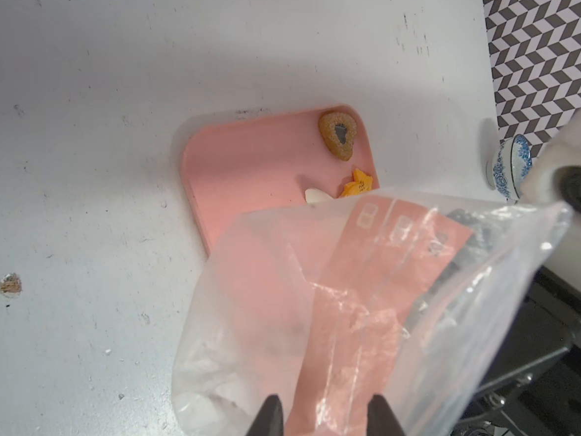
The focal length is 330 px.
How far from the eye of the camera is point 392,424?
0.258 ft

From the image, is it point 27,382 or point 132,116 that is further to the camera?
point 132,116

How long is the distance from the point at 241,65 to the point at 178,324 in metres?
0.22

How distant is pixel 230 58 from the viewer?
308 mm

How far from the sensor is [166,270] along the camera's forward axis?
262 mm

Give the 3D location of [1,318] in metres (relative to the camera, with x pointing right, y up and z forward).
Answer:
(-0.169, -0.055, 0.205)

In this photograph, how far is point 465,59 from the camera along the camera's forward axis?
2.049 ft

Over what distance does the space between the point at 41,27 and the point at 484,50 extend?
775 millimetres

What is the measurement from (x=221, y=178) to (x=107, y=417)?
7.15 inches

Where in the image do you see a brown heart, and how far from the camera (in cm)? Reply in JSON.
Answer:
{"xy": [339, 138], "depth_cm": 37.3}

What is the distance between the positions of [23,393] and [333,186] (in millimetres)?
299

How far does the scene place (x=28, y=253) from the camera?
21.4 centimetres

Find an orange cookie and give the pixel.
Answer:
[359,184]

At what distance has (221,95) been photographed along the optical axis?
0.30 m

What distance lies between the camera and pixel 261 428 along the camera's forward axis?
0.08m

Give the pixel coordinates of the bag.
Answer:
(322, 298)

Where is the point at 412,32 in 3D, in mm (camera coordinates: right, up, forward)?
(193, 273, 507)

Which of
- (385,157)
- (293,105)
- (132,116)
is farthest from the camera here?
(385,157)

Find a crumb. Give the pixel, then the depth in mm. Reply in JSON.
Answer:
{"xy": [10, 284], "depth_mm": 208}

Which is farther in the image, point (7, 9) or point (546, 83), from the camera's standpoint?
point (546, 83)

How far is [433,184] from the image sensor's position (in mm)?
515
